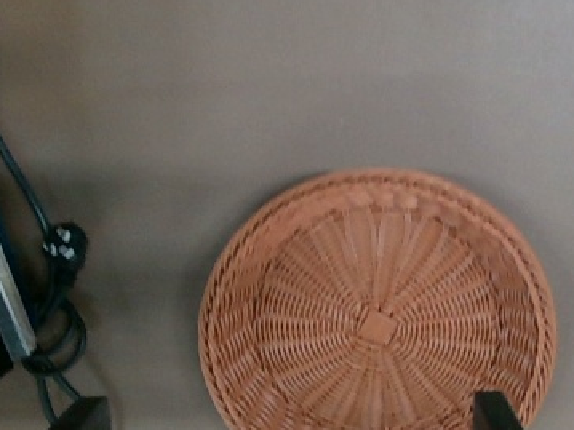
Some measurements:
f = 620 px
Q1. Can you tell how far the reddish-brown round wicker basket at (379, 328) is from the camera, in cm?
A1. 54.1 centimeters, roughly.

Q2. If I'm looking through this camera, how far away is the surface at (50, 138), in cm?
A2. About 56.2 centimeters.

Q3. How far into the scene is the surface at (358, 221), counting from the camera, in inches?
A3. 20.6 inches.

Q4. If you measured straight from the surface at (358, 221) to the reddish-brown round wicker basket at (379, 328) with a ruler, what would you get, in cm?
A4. About 9.8 centimeters, straight-line.

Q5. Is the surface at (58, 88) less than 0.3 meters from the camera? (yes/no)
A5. No.

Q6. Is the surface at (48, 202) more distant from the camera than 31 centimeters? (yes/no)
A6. Yes.

